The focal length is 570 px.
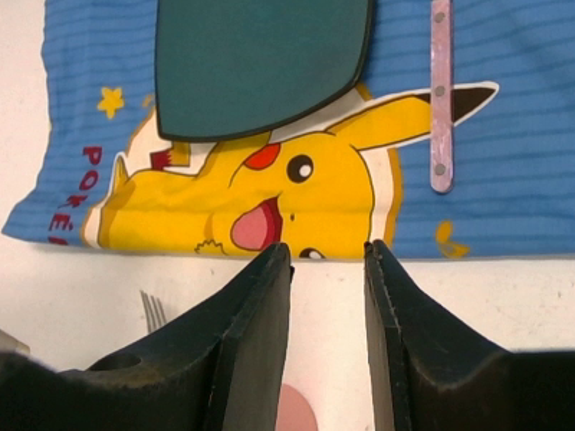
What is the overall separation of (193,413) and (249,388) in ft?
0.106

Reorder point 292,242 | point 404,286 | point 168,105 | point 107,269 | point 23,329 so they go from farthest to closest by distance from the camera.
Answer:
1. point 23,329
2. point 107,269
3. point 168,105
4. point 292,242
5. point 404,286

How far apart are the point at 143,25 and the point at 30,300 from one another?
0.255 metres

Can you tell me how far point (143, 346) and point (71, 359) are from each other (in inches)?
16.79

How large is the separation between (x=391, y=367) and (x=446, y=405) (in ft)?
0.097

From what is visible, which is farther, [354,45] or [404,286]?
[354,45]

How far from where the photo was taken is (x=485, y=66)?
0.992 feet

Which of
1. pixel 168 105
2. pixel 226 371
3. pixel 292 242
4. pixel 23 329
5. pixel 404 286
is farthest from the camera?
pixel 23 329

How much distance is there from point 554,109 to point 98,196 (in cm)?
34.7

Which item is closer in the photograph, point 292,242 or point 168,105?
point 292,242

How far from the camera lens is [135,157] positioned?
459 millimetres

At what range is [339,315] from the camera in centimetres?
34.0

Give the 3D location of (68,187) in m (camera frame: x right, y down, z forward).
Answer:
(-0.183, -0.024, 0.498)

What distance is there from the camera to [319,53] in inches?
13.77

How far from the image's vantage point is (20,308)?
0.522 meters

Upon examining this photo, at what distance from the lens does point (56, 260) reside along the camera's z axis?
50.3 cm

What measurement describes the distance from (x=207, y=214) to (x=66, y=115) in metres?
0.200

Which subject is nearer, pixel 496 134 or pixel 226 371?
pixel 226 371

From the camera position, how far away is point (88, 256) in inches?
18.92

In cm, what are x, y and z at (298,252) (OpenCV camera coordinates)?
(0.7, 2.2, 35.0)

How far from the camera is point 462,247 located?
29.1 cm

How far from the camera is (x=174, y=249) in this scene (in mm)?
407

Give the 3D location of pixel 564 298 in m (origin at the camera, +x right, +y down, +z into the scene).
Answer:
(0.136, 0.041, 0.270)
